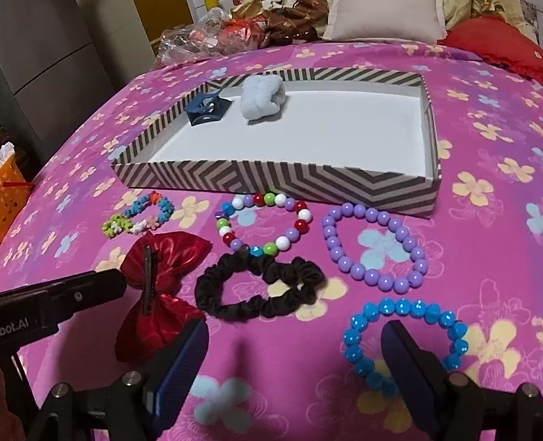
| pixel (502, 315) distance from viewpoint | 11.1 cm |
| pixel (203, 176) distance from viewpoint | 23.1 cm |
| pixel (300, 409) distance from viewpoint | 11.3 cm |
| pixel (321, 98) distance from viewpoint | 33.3 cm |
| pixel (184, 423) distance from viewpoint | 11.8 cm |
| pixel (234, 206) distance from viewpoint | 22.0 cm |
